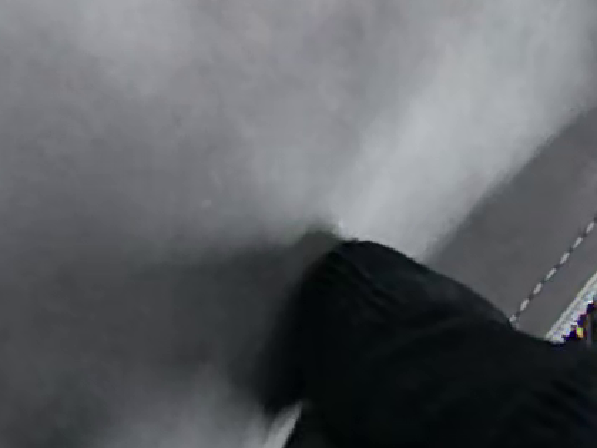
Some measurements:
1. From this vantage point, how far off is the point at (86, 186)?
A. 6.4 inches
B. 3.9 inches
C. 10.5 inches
B
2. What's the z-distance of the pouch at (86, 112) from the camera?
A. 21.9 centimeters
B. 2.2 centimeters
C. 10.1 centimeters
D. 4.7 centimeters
C
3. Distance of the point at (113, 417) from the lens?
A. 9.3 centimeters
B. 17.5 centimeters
A
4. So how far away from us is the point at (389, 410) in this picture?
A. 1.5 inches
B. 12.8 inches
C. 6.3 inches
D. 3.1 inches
D
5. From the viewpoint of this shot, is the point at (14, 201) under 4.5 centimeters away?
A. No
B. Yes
A
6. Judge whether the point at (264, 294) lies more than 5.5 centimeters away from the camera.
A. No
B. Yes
B
